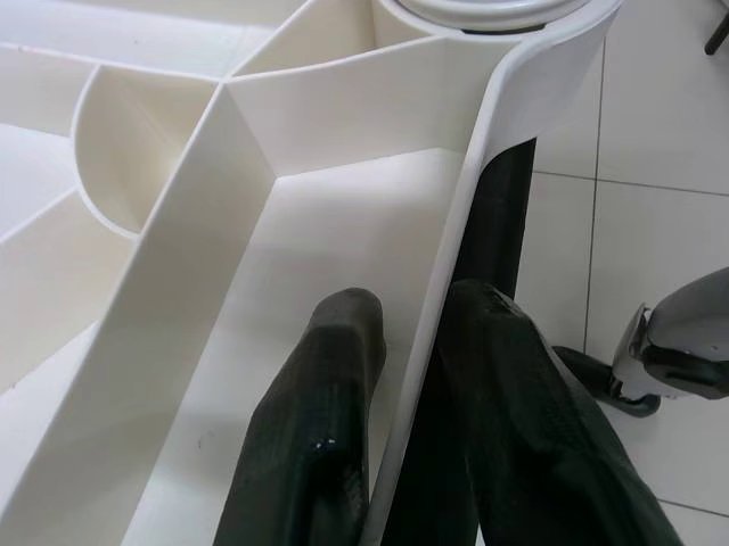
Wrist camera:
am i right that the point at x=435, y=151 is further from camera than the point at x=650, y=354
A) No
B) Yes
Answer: A
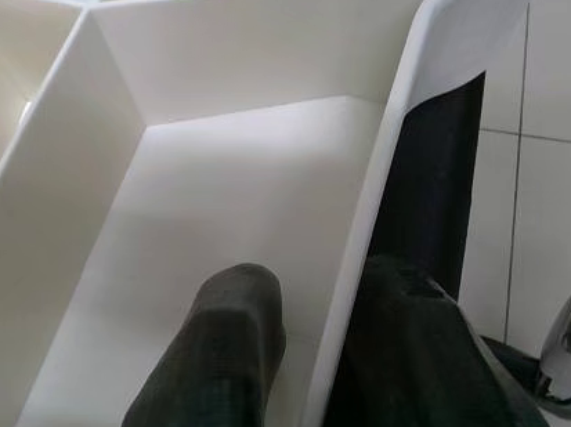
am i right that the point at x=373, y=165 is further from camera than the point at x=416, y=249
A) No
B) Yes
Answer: A
